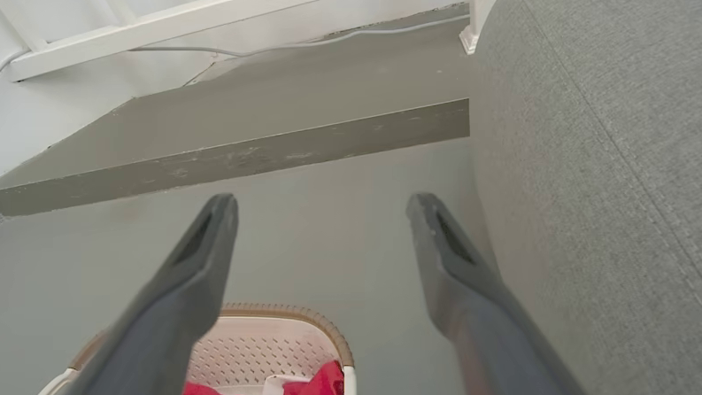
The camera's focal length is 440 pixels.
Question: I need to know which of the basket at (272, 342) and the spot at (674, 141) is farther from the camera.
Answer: The basket at (272, 342).

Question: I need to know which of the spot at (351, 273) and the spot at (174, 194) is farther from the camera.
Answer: The spot at (174, 194).

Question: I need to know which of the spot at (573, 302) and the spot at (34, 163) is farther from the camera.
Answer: The spot at (34, 163).

